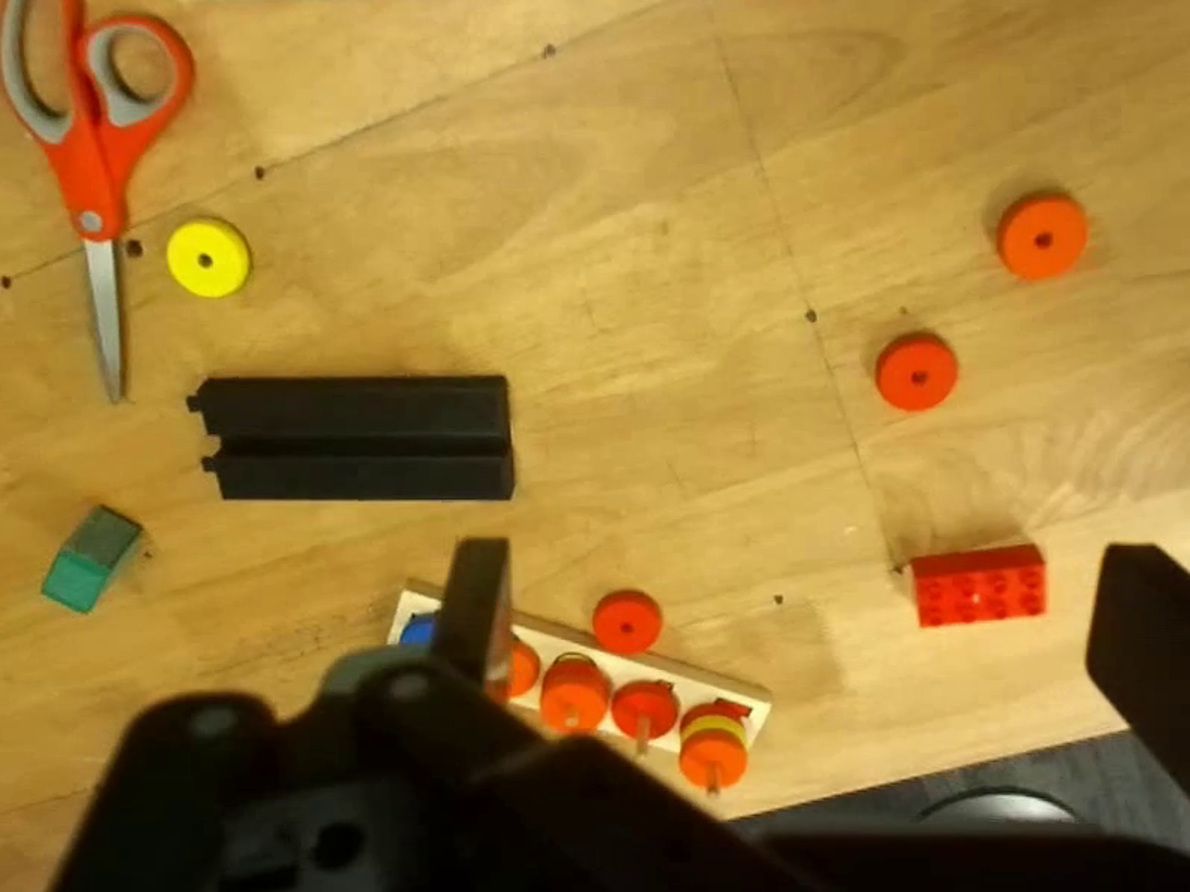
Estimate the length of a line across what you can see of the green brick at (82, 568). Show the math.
Physical size ≈ 5.3 cm
Opposite edges: (60, 602), (119, 514)
Apparent size = √((119 - 60)² + (602 - 514)²) = 106 px
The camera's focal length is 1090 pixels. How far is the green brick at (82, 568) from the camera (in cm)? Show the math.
Distance from the camera = focal length · physical size / apparent size = 1090 · 5.3 / 106 = 54.5 cm
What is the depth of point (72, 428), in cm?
57.4
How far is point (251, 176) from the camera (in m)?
0.501
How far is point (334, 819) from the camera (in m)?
0.113
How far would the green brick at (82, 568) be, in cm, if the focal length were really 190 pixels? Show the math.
Distance from the camera = focal length · physical size / apparent size = 190 · 5.3 / 106 = 9.5 cm
